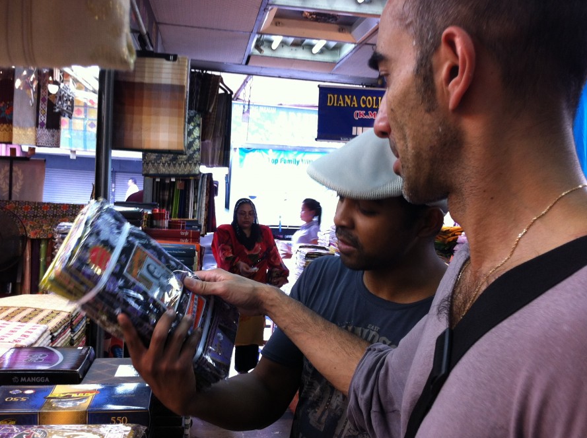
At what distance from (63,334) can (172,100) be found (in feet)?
4.62

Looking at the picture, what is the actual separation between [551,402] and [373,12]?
184 inches

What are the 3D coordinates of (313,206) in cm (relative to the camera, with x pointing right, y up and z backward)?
(32, 19, -778)

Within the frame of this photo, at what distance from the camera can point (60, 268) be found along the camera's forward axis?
0.91 metres

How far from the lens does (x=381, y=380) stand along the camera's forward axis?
3.50ft

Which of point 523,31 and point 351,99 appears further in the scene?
point 351,99

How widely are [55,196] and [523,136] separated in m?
17.5

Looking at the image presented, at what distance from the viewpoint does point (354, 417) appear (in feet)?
3.63

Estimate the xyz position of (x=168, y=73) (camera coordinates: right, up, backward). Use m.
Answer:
(-0.71, 0.83, -2.85)

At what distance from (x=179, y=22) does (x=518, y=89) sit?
470 cm

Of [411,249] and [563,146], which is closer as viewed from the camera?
[563,146]

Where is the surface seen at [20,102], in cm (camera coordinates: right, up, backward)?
(-213, 91, -391)

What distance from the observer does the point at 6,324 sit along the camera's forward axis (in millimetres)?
1905

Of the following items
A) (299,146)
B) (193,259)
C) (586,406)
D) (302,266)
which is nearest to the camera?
(586,406)

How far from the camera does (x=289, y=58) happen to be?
6451mm

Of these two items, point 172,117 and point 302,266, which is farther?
point 302,266

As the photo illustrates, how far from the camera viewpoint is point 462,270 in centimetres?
93

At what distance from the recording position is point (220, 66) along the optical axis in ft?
20.4

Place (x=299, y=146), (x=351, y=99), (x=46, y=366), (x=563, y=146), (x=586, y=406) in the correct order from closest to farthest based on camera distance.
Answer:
(x=586, y=406) → (x=563, y=146) → (x=46, y=366) → (x=351, y=99) → (x=299, y=146)

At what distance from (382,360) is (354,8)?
13.8ft

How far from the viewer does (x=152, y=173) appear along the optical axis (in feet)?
17.7

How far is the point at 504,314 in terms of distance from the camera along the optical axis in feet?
2.03

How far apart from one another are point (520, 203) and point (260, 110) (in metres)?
12.6
